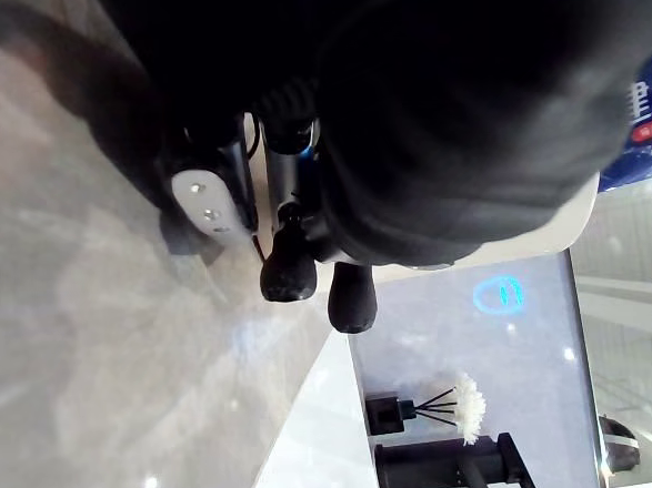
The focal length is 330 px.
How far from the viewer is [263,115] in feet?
0.309

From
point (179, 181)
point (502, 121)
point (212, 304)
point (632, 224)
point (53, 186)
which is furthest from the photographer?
point (632, 224)

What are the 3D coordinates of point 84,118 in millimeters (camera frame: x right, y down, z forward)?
(-53, -28, 77)

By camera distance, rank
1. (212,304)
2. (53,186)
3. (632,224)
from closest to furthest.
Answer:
(53,186), (212,304), (632,224)

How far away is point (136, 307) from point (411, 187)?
6.8 centimetres

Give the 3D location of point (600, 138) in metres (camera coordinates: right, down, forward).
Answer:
(0.039, -0.015, 0.047)

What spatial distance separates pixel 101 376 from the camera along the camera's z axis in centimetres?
6.7

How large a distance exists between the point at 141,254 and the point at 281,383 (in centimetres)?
9.3

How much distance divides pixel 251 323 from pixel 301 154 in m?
0.068

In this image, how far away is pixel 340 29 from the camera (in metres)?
0.051

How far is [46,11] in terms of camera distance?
7.0cm

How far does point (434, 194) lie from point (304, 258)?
0.068 metres

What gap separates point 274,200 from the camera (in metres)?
0.131

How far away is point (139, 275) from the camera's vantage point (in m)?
0.082

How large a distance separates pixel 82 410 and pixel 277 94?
0.251 feet

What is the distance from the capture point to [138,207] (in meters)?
0.088

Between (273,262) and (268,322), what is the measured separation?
0.044 meters

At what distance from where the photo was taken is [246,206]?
113 mm

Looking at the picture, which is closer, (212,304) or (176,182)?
(176,182)

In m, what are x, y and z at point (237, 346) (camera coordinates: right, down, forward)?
(-0.032, 0.038, 0.121)

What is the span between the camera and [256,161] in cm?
17.0

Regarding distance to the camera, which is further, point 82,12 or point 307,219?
point 307,219
